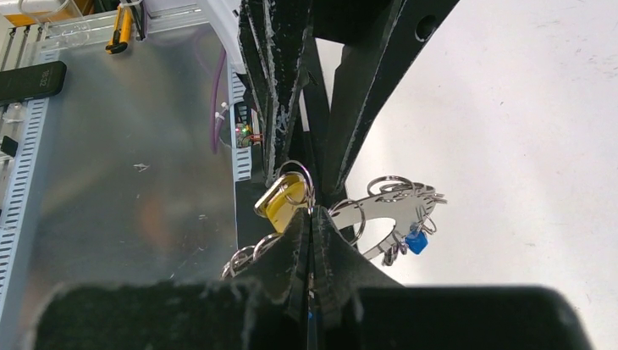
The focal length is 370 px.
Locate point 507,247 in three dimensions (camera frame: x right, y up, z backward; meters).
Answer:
(0.263, -0.096, -0.479)

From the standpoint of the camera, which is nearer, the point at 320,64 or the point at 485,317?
the point at 485,317

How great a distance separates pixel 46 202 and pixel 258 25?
589 mm

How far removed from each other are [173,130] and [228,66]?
0.502 ft

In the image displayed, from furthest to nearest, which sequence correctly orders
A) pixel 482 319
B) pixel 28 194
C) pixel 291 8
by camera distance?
1. pixel 28 194
2. pixel 291 8
3. pixel 482 319

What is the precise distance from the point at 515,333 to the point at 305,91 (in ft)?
2.011

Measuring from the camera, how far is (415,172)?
53.7 centimetres

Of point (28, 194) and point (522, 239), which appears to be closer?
point (522, 239)

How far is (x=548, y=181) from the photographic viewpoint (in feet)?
1.675

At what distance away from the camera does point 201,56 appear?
2.211ft

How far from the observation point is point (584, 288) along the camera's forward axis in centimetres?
44.9

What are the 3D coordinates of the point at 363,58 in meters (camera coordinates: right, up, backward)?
(0.022, 0.046, -0.145)

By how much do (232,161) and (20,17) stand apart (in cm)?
91.3

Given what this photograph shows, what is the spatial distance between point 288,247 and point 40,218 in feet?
2.051

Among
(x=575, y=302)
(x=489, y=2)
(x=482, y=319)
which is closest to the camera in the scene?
(x=482, y=319)

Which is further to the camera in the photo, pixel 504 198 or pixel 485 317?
pixel 504 198

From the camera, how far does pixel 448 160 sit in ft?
1.769

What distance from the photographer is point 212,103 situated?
2.049 feet

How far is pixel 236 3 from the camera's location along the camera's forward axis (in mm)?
441

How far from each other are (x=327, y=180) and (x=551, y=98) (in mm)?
562

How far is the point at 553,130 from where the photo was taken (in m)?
0.542

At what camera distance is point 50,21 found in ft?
2.493

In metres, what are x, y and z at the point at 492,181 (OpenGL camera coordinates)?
(0.263, -0.010, -0.519)
